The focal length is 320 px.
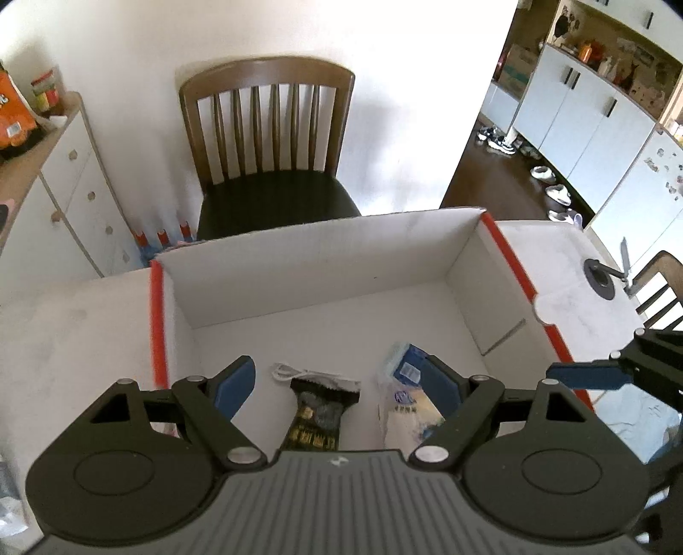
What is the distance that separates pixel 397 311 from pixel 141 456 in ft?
0.965

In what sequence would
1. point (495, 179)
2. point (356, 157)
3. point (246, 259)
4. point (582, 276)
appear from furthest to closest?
point (495, 179) > point (356, 157) > point (582, 276) > point (246, 259)

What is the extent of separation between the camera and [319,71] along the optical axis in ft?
2.305

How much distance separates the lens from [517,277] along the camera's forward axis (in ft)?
0.805

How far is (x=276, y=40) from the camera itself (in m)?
0.624

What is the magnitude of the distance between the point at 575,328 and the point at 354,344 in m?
0.312

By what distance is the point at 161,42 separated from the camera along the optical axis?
1.640 ft

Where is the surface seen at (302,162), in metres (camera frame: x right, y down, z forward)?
(-0.129, -0.382, 0.939)

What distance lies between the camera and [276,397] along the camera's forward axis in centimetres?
26.3

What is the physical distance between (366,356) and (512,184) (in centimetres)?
221.4

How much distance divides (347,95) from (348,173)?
0.362 m

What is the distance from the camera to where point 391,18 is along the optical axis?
25.39 inches

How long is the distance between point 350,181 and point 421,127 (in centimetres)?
34.0

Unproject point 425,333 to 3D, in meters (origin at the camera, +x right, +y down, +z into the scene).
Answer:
(0.083, 0.050, 0.317)

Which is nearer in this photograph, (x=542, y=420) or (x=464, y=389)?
(x=542, y=420)

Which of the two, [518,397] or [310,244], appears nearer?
[518,397]

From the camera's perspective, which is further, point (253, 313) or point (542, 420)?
point (253, 313)

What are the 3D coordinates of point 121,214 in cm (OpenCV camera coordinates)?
(-72.8, -23.1, 84.2)

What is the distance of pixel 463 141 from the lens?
1.160 metres

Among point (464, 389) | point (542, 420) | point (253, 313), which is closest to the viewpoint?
point (542, 420)

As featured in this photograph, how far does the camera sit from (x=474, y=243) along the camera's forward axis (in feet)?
0.973

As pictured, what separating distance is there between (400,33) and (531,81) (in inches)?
75.22

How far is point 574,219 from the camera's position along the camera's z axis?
177.4cm
